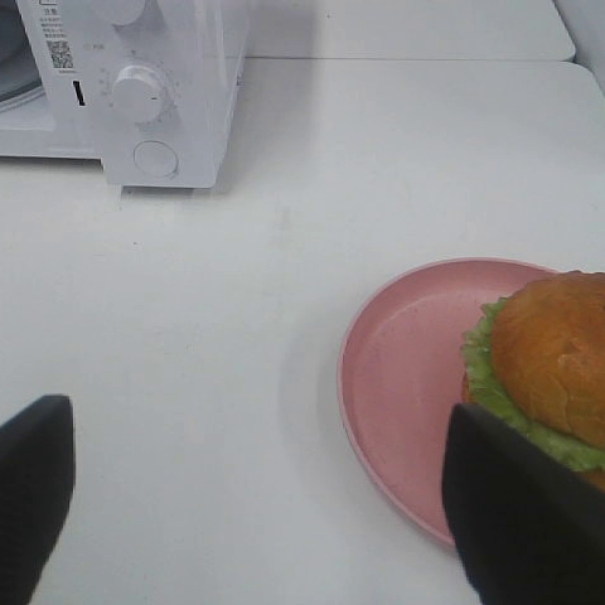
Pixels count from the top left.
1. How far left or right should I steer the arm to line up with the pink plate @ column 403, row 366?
That's 9.2 centimetres right.
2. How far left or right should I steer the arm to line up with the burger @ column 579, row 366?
That's 13.3 centimetres right.
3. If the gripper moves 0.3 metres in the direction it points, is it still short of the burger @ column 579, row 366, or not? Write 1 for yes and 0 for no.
0
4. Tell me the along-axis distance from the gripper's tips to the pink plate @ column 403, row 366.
About 24.9 centimetres.
